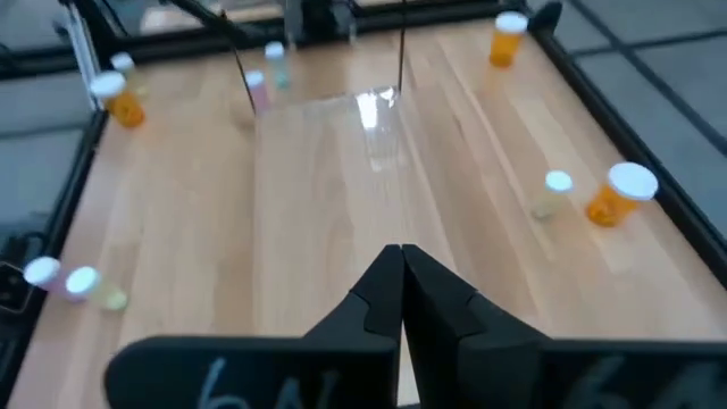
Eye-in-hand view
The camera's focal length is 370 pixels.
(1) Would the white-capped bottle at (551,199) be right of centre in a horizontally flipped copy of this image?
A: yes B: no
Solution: B
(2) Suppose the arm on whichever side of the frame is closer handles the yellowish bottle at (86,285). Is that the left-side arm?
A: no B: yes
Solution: B
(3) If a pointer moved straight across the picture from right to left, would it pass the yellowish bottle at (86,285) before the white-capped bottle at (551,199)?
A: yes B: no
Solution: B
